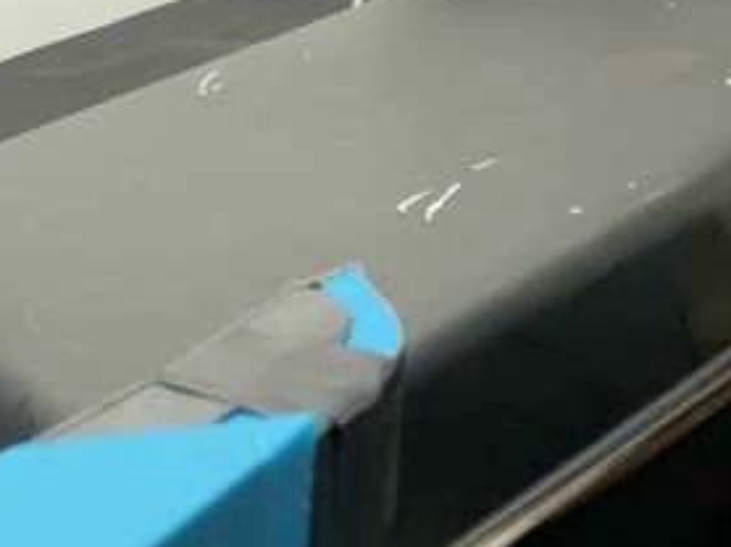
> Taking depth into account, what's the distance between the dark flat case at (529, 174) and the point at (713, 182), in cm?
Around 4.4 cm, point to point.
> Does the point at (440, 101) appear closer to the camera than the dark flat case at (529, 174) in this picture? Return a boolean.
false
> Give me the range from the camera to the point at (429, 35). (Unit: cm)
Roughly 47.4 cm.
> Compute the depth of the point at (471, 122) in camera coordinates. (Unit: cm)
Approximately 36.6 cm.
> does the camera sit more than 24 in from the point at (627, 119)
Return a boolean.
false
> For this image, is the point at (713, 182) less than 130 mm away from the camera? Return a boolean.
false
